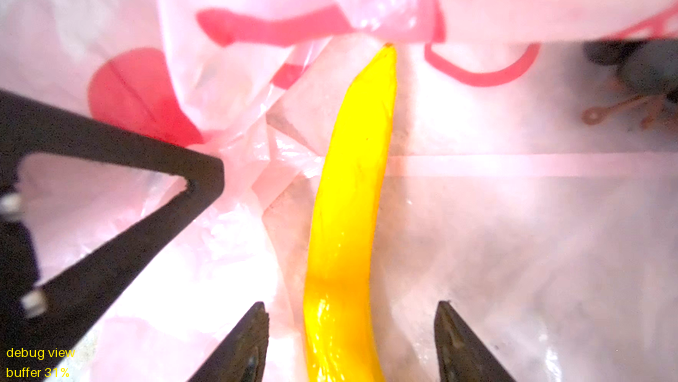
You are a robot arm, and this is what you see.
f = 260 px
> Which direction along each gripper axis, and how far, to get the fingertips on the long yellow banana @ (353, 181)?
Right: 0.3 cm, up: 3.5 cm and forward: 3.1 cm
